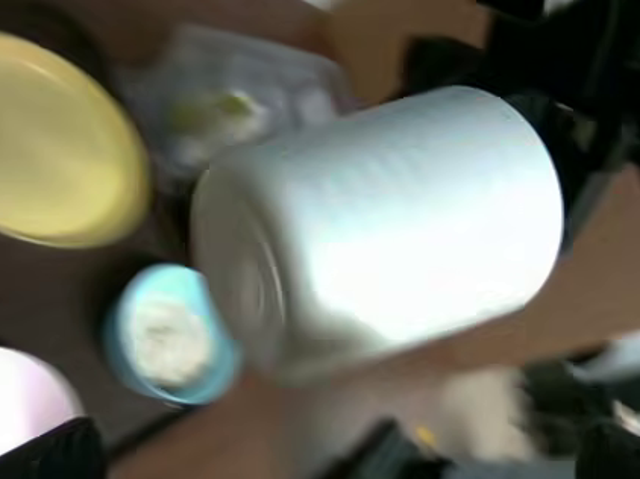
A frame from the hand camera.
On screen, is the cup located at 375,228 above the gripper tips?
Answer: yes
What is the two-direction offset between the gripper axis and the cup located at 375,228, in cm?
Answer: right: 1.1; up: 2.8
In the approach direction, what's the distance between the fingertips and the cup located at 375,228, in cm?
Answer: 4.5
